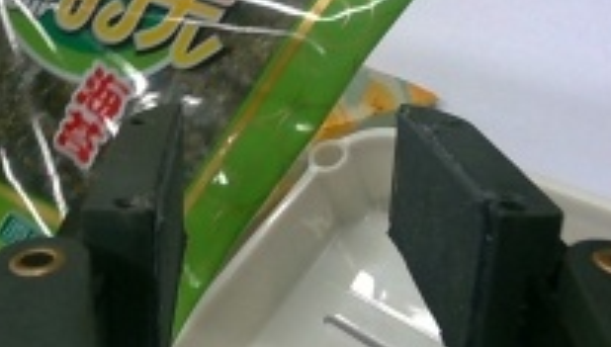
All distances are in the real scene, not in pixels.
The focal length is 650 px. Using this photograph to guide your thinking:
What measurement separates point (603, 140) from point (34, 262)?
260 mm

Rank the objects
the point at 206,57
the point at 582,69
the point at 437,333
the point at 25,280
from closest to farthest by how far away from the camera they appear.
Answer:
the point at 25,280
the point at 206,57
the point at 437,333
the point at 582,69

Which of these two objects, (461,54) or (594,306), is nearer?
(594,306)

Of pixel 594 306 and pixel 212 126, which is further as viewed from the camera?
pixel 212 126

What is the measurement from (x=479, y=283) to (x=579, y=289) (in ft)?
0.039

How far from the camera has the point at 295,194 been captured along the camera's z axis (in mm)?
258

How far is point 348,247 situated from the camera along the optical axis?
0.906ft

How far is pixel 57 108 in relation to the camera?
13.6 cm

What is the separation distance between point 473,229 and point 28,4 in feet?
0.331

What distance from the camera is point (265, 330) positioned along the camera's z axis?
0.858ft

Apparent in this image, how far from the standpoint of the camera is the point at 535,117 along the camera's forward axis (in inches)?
11.67

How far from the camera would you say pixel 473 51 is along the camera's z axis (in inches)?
13.11

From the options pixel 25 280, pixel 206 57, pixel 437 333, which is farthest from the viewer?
pixel 437 333

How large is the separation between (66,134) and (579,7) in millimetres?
281

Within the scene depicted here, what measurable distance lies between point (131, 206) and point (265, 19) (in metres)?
0.069

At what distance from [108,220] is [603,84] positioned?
0.907 ft

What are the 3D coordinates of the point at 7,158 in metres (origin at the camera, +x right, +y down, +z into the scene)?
(-0.066, -0.003, 0.137)

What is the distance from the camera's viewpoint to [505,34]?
0.334 m

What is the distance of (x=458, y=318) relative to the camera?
0.082 m

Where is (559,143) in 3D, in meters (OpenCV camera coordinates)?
(0.105, -0.013, 0.284)

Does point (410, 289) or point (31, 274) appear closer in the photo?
point (31, 274)

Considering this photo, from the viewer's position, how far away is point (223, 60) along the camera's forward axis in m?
0.132

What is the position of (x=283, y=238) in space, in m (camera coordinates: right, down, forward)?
(-0.010, 0.025, 0.259)
